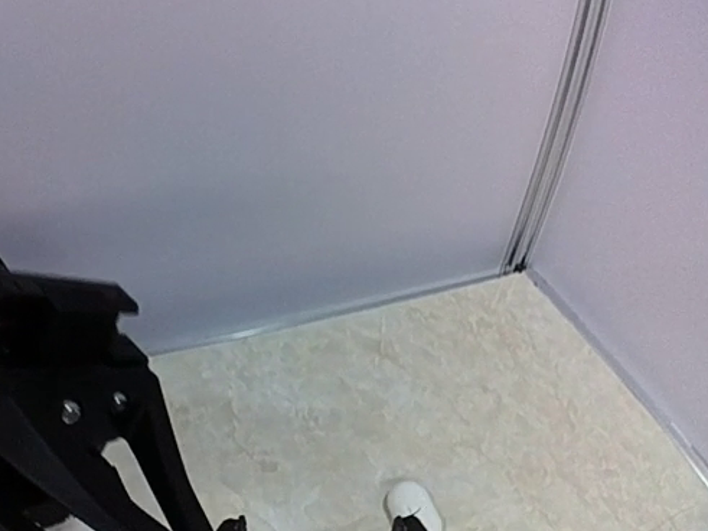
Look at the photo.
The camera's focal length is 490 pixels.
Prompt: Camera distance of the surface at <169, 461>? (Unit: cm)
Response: 13.7 cm.

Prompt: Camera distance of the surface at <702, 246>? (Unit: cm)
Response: 48.7 cm.

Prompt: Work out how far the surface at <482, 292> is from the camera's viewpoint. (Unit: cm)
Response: 69.9 cm.

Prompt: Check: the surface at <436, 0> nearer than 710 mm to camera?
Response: Yes.

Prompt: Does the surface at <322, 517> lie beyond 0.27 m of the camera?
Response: Yes.

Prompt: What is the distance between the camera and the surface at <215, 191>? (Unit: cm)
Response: 50.8 cm.

